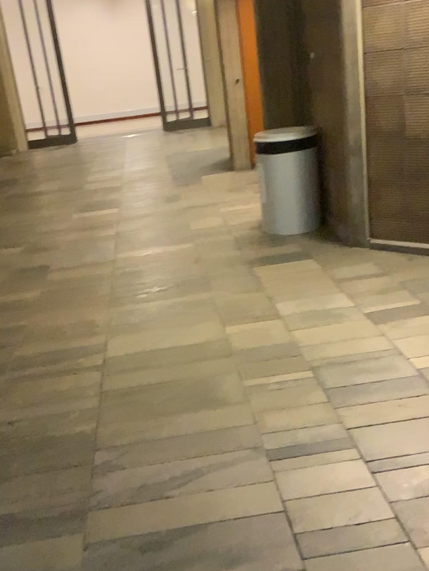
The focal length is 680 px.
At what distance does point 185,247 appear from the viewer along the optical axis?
4.82 meters

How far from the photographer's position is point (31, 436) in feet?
8.59

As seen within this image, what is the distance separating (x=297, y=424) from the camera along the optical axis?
98.6 inches

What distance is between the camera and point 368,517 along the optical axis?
6.48 ft

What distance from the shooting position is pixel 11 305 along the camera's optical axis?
4056 mm

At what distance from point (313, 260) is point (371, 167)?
0.67 meters

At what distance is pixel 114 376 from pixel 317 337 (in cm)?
95

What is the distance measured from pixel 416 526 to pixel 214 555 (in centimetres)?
57

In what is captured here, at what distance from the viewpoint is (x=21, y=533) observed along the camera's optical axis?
6.83 ft

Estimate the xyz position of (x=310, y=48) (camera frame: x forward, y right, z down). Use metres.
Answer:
(4.76, 0.67, -1.66)

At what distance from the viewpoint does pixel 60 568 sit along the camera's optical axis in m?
1.91

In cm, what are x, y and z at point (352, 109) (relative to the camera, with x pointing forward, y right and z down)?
(414, 84, -107)

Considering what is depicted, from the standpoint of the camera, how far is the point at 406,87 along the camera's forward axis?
390 cm

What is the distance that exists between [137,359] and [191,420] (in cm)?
65

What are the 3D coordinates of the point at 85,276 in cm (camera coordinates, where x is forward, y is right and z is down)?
(443, -84, -6)

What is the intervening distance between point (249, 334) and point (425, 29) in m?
1.95

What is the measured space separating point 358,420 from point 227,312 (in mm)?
1270

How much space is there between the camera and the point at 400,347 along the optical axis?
2.99m
